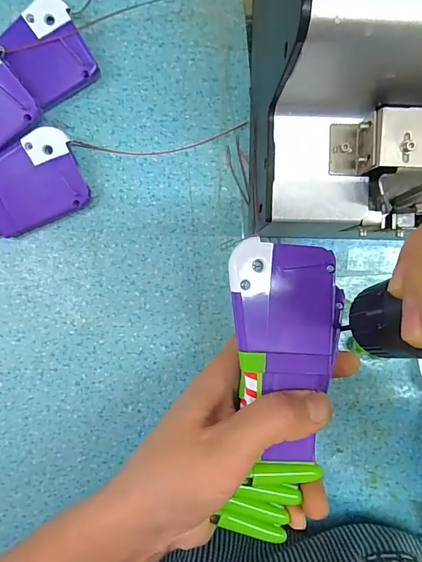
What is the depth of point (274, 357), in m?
0.192
